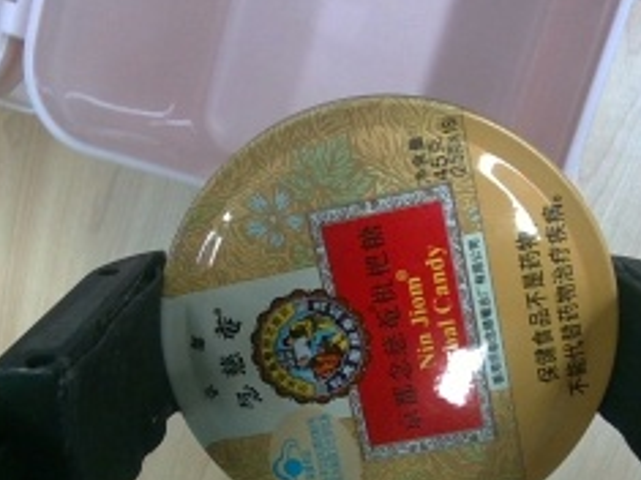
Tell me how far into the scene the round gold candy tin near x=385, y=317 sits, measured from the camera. 3.4 in.
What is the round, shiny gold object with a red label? A candy tin
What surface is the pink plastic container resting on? A light wood-look surface
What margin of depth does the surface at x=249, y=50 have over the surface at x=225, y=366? 7.9 in.
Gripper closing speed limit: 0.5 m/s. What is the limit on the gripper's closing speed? 0.5 m/s
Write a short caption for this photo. A gripper holds a round gold tin of Nin Jiom candy in front of a pale pink plastic container.
